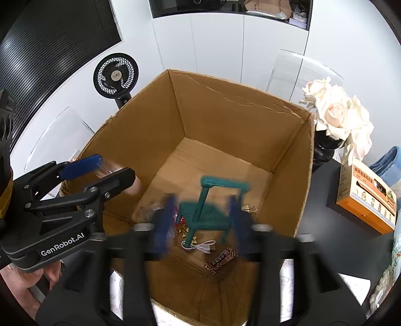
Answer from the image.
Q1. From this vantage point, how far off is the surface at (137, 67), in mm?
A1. 605 mm

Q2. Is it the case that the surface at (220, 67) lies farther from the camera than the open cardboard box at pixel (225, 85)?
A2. yes

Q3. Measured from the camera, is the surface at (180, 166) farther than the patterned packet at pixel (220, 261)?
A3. yes

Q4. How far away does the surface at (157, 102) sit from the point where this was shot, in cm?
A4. 27.3 cm

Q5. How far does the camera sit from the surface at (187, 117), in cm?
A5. 35.2 cm

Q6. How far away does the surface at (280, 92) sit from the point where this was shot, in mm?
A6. 851 mm

